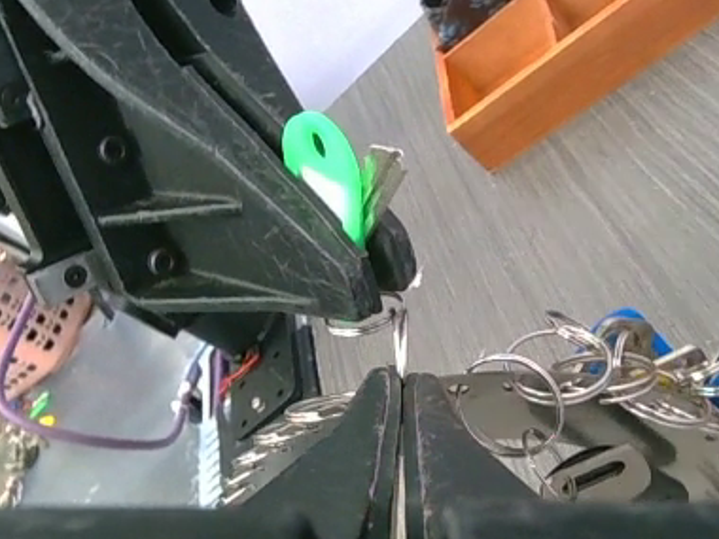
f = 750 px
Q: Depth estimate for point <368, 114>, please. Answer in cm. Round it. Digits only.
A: 70
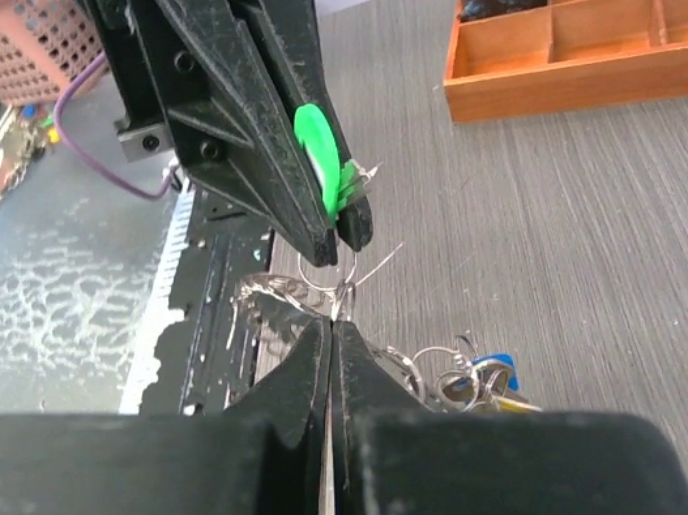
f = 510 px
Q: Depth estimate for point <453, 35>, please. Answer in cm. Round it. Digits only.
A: 50
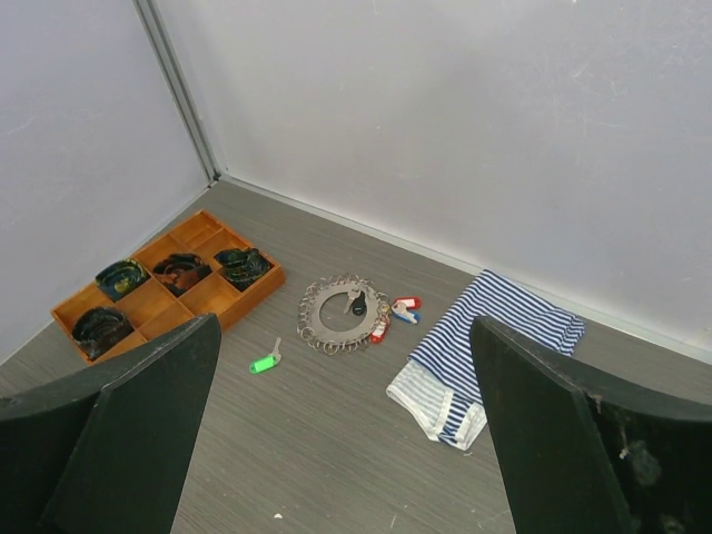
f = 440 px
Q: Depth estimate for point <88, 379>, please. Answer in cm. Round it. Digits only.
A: 9
